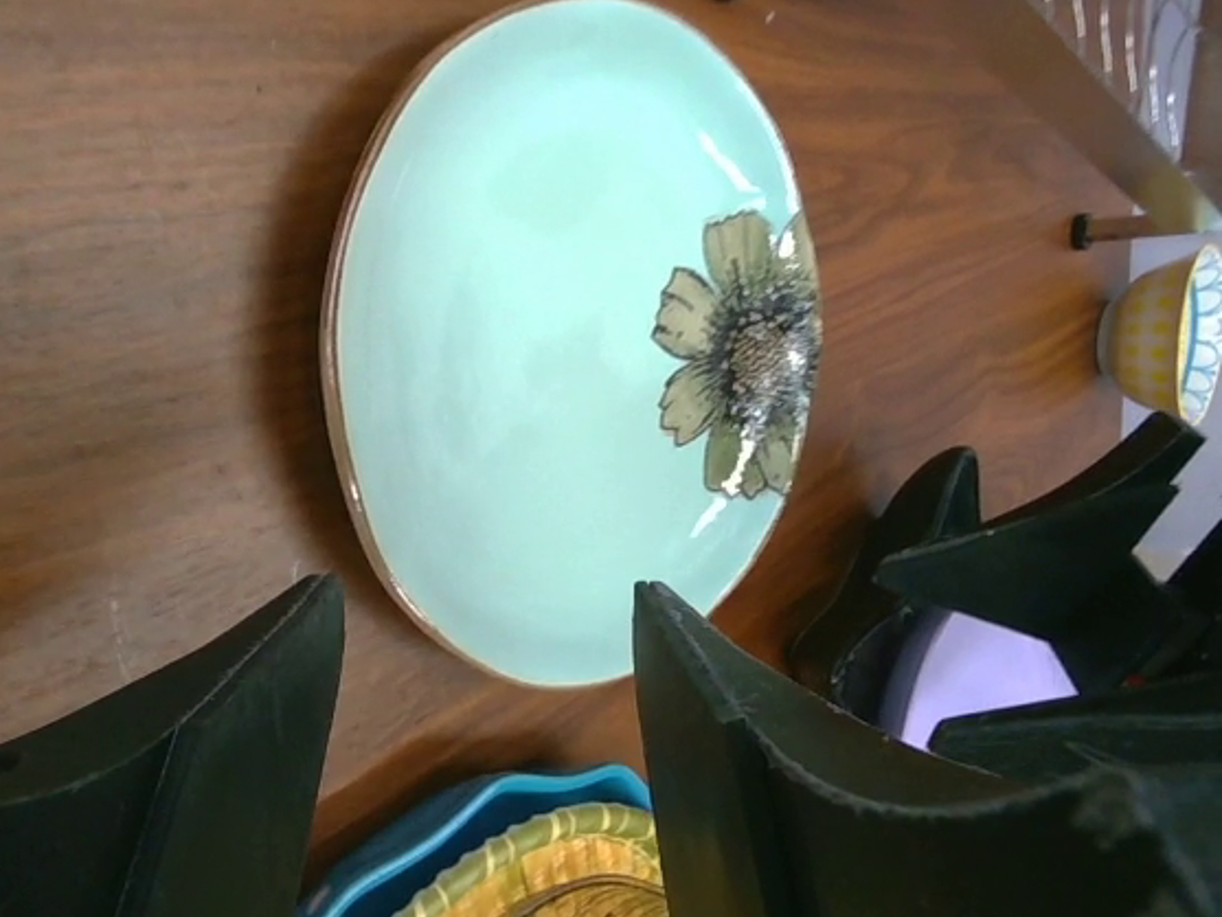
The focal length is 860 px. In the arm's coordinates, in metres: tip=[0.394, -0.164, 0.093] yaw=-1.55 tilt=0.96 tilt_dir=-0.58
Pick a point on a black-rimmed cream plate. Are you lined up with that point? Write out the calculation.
Black-rimmed cream plate: pixel (571, 338)
Where the gripper would land, going straight down: (285, 527)
Offset right in the picture ≈ 0.089 m
Offset up in the picture ≈ 0.048 m
Picture right, in the arm's axes = (cos(yaw), sin(yaw)) = (cos(-1.55), sin(-1.55)) = (0.021, -1.000)
Picture up, in the arm's axes = (-sin(yaw), cos(yaw)) = (1.000, 0.021)
Move = offset right · picture right + offset up · picture up = 0.089 · (0.021, -1.000) + 0.048 · (1.000, 0.021) = (0.050, -0.088) m
Target = tip + move = (0.394, -0.164) + (0.050, -0.088) = (0.444, -0.252) m
Distance to move = √(0.050² + (-0.088)²) = 0.101 m
Lined up (within 0.02 m)? 0.101 ≥ 0.02, so no
